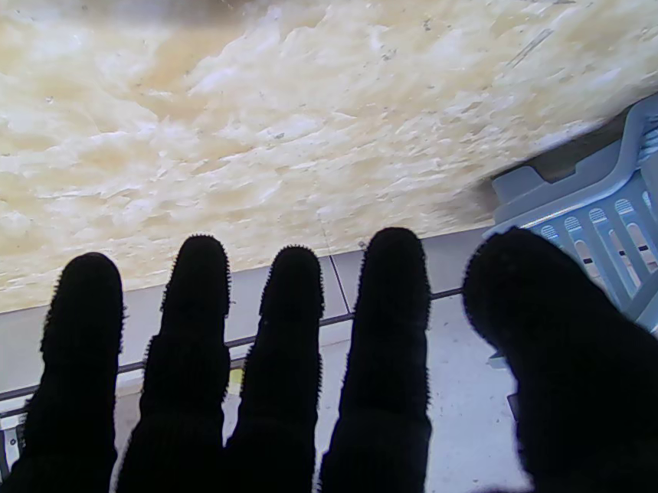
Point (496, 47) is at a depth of 26.8cm.
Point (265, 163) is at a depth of 31.2cm.
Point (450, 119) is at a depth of 33.9cm.
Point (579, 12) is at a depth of 26.2cm.
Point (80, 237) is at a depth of 32.9cm.
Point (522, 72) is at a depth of 30.5cm.
